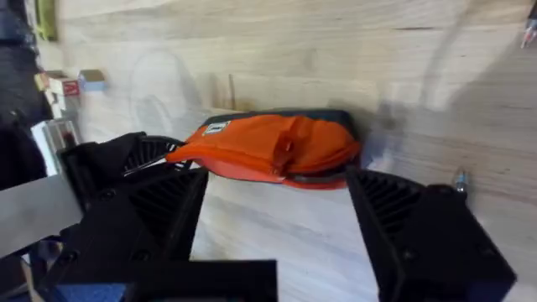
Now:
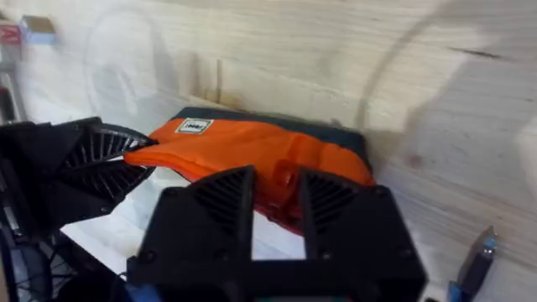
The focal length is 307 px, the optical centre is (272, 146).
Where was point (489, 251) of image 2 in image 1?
[462, 186]
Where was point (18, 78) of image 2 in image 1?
[79, 122]
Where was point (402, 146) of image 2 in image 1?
[378, 113]
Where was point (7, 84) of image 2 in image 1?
[71, 128]
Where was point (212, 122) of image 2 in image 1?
[229, 122]
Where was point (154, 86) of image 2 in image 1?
[184, 106]
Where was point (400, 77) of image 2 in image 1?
[365, 59]
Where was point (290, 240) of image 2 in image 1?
[307, 214]
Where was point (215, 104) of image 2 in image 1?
[231, 111]
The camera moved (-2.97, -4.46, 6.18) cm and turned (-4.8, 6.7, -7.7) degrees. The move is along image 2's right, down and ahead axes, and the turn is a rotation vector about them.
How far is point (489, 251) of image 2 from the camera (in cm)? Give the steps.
In image 1: (462, 186)
Lens distortion: small
Corrected for the turn = (462, 186) rotated by (4.8, -6.7, 7.7) degrees = (409, 179)
Parallax in x = 409 - 489 = -80 px
Pixels from centre = 409 - 272 = 137 px
Depth = (focal length * move right - pixels from centre * move ahead) / parallax = (307 * (-2.97) - 137 * 6.18) / (-80) = (-911.79 - 846.66) / (-80) = -1758.45 / (-80) = 22.0 cm
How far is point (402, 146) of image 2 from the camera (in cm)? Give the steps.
In image 1: (378, 113)
Lens distortion: small
Corrected for the turn = (378, 113) rotated by (4.8, -6.7, 7.7) degrees = (345, 100)
Parallax in x = 345 - 402 = -57 px
Pixels from centre = 345 - 272 = 73 px
Depth = (focal length * move right - pixels from centre * move ahead) / parallax = (307 * (-2.97) - 73 * 6.18) / (-57) = (-911.79 - 451.14) / (-57) = -1362.93 / (-57) = 23.9 cm
